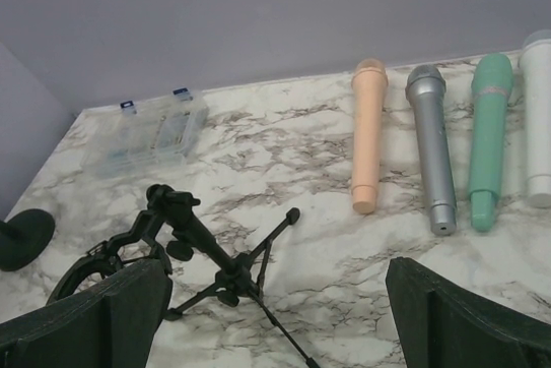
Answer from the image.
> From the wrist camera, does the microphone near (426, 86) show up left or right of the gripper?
Right.
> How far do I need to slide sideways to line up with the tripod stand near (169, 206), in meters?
0.082 m to the left.
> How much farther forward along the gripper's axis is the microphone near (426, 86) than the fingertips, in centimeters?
Roughly 34.9 cm.
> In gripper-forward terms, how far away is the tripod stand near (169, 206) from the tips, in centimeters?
Roughly 11.3 cm.
